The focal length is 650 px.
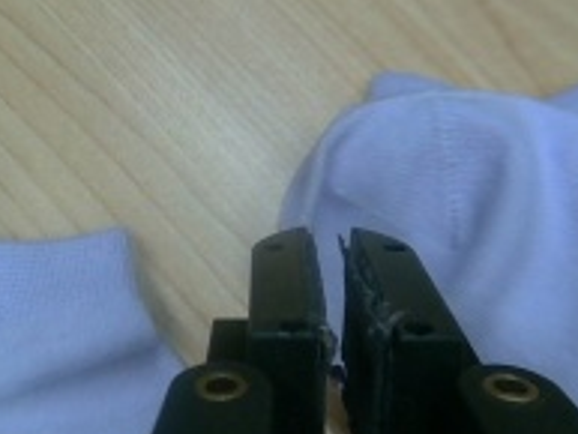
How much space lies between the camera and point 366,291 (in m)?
0.086

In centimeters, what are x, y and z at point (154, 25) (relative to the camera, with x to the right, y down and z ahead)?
(-3.5, -5.0, 17.3)

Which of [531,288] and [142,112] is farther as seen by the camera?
[142,112]

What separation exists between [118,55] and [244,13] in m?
0.035

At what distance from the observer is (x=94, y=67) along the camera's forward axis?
6.52 inches

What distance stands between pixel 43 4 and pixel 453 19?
0.362 ft

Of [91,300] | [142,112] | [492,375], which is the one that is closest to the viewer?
[492,375]

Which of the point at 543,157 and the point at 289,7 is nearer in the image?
the point at 543,157

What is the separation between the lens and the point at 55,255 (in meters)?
0.135

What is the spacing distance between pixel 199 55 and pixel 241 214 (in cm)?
4.6

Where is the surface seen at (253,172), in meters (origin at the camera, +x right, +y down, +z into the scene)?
(-0.009, -0.011, 0.158)

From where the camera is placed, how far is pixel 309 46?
0.175m

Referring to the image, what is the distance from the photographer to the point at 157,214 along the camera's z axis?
15.0 cm

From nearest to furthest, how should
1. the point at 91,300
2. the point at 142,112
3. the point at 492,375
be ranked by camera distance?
the point at 492,375 → the point at 91,300 → the point at 142,112

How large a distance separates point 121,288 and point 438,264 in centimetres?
6.6

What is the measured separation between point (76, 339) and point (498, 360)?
0.083m

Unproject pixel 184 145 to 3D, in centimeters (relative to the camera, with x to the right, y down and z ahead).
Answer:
(-2.6, -1.7, 15.9)

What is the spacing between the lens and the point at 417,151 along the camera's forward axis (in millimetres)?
140

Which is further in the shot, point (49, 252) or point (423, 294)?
point (49, 252)

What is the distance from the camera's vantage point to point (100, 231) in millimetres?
137

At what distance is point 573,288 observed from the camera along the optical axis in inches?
5.13

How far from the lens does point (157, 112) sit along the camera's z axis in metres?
0.162
